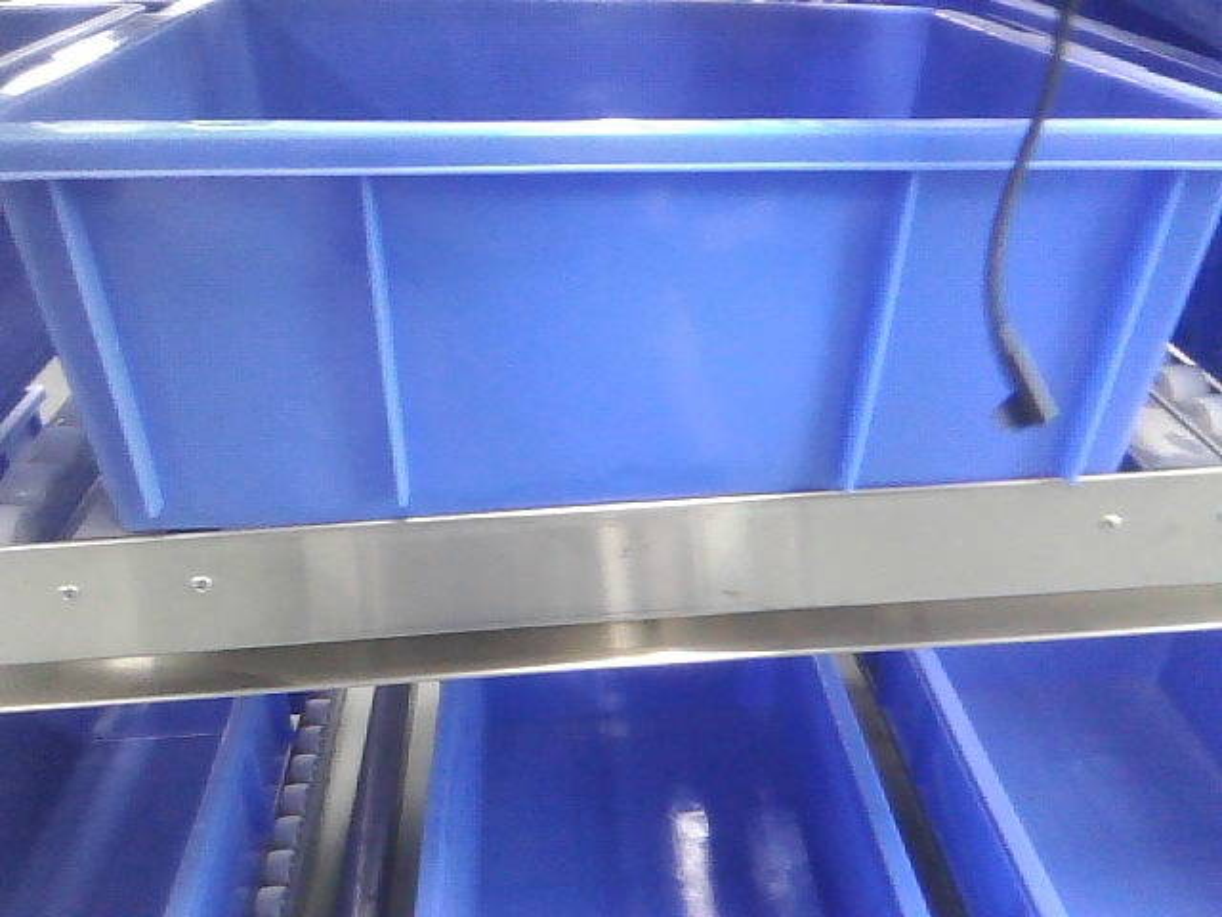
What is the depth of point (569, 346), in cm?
36.7
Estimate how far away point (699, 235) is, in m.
0.347
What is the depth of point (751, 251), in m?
0.352
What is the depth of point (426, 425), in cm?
38.4
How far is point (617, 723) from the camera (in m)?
1.011
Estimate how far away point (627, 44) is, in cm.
61.9
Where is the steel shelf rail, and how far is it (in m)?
(445, 595), 0.428 m
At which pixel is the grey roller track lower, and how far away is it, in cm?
(327, 746), 99.5 cm
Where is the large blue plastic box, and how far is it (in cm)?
(291, 260), 34.3 cm
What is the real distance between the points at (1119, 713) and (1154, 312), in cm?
76.2
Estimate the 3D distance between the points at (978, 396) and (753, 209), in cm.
13.6
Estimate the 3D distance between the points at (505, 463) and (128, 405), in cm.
14.6
